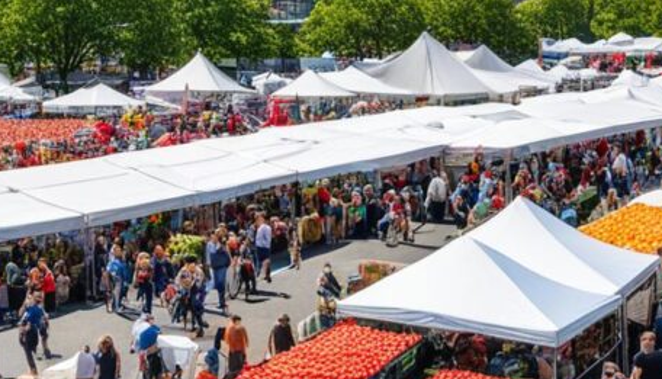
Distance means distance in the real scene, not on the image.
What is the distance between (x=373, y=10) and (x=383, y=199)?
5514 centimetres

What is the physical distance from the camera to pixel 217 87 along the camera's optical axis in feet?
144

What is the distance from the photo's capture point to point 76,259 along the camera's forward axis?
20.2 meters

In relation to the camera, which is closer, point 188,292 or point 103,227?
point 188,292

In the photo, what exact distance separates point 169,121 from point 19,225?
27.2 m

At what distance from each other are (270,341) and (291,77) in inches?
2210

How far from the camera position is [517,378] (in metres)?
12.9

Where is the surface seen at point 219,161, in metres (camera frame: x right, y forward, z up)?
(-2.42, 23.83, 0.60)

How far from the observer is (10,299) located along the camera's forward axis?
18743 millimetres

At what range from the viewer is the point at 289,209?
2458cm

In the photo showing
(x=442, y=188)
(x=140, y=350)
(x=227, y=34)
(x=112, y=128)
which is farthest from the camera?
(x=227, y=34)

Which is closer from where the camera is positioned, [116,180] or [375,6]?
[116,180]

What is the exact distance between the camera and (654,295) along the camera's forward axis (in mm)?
16070

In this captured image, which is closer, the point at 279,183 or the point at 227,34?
the point at 279,183

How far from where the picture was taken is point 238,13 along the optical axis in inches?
2749

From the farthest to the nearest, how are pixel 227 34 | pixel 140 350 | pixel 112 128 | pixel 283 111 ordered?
pixel 227 34
pixel 283 111
pixel 112 128
pixel 140 350

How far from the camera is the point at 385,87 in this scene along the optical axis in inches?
1588

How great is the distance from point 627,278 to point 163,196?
32.2 feet

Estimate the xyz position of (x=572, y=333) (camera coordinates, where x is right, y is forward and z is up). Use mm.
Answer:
(2877, 12506, -1712)

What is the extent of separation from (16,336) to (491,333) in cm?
853

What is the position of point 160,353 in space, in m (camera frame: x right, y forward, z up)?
(-2.20, 14.12, -2.14)

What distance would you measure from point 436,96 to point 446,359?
2662 cm

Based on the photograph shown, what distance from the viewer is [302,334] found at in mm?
15656
